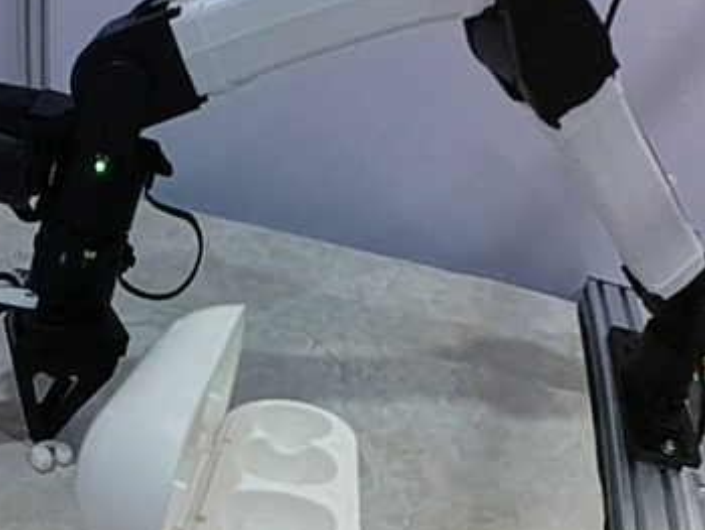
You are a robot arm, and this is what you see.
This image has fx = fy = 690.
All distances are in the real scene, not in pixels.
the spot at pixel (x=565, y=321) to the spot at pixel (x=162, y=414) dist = 26.2 in
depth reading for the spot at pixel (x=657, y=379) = 22.0 in
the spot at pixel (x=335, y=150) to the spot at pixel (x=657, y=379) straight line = 17.1 in
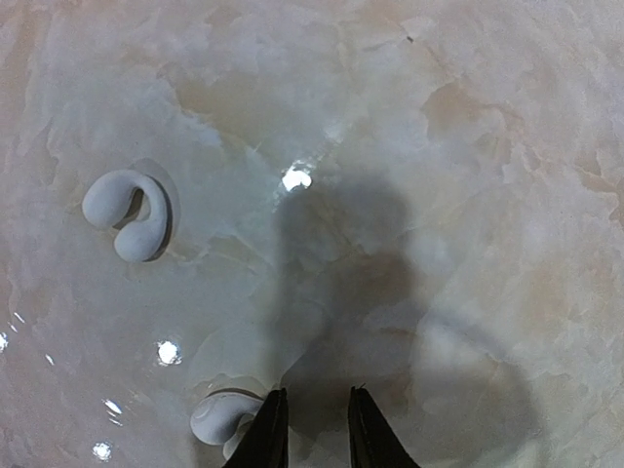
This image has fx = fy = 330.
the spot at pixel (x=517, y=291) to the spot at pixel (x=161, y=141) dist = 4.8 in
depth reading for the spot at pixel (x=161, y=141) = 3.6 in
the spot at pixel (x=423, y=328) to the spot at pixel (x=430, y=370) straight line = 0.6 in
